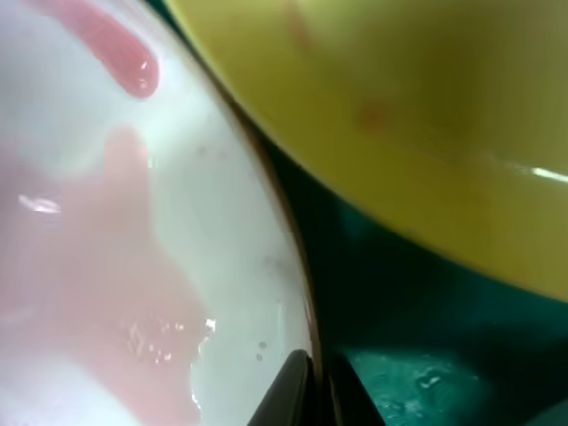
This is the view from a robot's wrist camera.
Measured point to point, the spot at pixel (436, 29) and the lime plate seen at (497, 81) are 0.6 in apart.
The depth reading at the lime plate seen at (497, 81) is 3.3 in.
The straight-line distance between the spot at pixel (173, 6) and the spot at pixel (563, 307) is 4.1 in.
